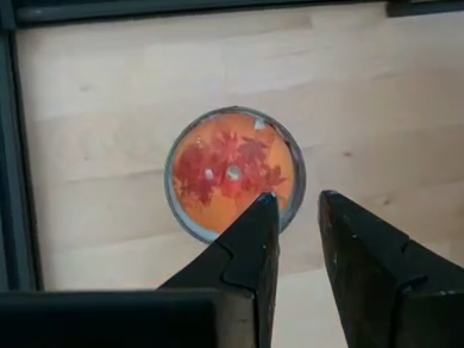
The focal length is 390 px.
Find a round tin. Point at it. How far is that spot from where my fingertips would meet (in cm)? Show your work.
Where the fingertips would meet: pixel (295, 204), depth ≈ 11.0 cm
Round tin: pixel (234, 159), depth ≈ 22.4 cm
Ahead = object depth − fingertip depth = 22.4 − 11.0 = 11.4 cm
Right of the fingertips ≈ -2.5 cm
Down from the fingertips ≈ -0.6 cm
Distance = √(ahead² + right² + down²) = √(11.4² + (-2.5)² + (-0.6)²) = 11.7 cm
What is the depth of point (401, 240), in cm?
7.4
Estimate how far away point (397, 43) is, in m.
0.327
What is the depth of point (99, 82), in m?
0.282
